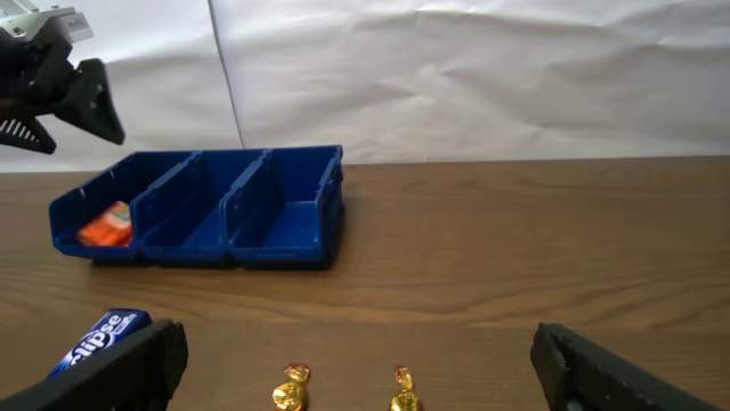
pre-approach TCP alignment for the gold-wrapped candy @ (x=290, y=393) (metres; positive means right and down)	[-0.054, +0.166]
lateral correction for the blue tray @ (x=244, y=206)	left
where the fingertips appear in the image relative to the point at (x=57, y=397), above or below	above
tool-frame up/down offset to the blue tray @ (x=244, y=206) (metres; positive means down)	+0.115
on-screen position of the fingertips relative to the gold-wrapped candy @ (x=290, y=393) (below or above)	above
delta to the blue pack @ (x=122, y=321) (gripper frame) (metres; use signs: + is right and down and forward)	[-0.208, +0.160, +0.155]
